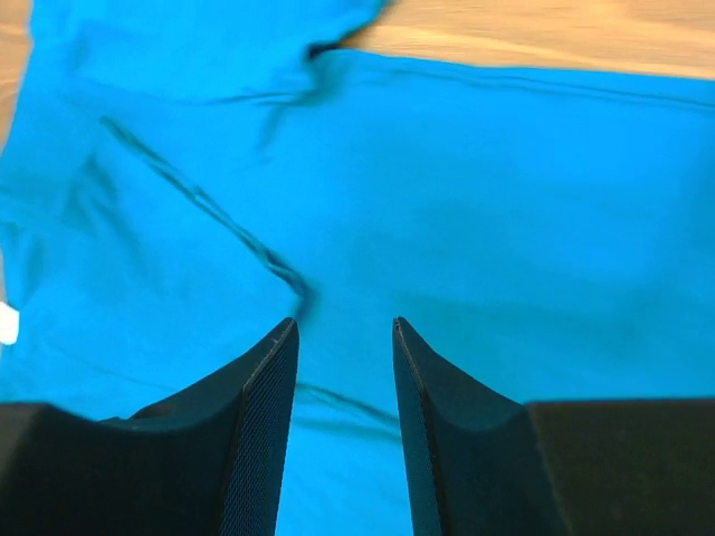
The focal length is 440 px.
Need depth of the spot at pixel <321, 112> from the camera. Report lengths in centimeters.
I'd estimate 20.7cm.

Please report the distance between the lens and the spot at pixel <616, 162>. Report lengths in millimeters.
163mm from the camera.

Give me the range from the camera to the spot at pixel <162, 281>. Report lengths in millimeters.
About 264mm from the camera.

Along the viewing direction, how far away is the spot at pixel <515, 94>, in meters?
Close to 0.173m.

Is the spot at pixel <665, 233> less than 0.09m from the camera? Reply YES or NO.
NO

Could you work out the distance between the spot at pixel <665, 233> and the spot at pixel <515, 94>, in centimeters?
Roughly 7.7cm.

